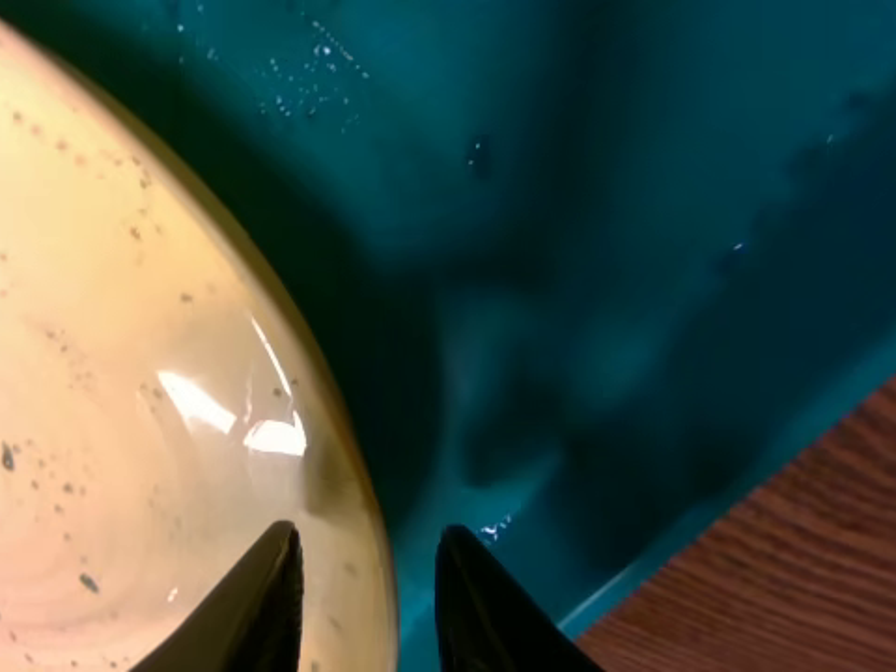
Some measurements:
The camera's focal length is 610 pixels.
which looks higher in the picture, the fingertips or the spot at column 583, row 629 the fingertips
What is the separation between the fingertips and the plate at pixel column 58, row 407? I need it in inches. 2.2 inches
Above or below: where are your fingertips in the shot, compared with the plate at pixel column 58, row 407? below
